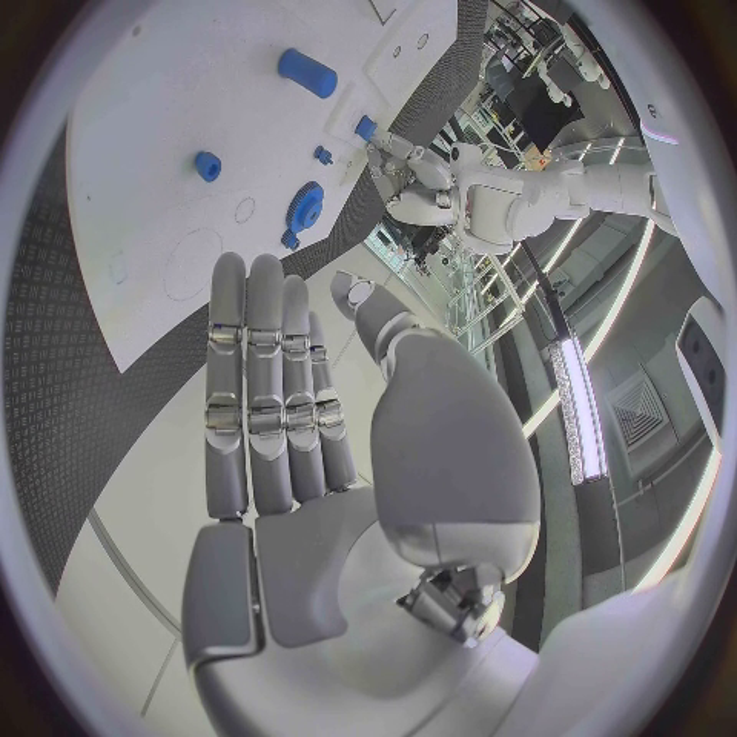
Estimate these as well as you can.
Q1. Tell me the distance between point (278, 200) and point (323, 143). [millimetres] Number only.
A1. 75

Q2. How much greater is the camera distance to point (364, 142) than to point (278, 200), in millimetres? Number only.
A2. 41

Q3. Of the gear seen at (301, 204) and point (226, 168), which lies nearer to the camera?
A3. point (226, 168)

Q4. Pick the farther one: point (212, 194) or point (307, 221).
A4. point (307, 221)

Q5. What distance is point (241, 228) from the camera at, in millimetres? Number only.
A5. 175

Q6. Give an estimate of the distance between the gear seen at (301, 204) and point (241, 228). [millimetres] Number only.
A6. 85

Q7. what depth is point (323, 143) at
[millimetres] Number only.
A7. 183

Q8. How far would I have to move to get from point (226, 168) to point (364, 142) in a straight line, in millimetres? Number only.
A8. 223

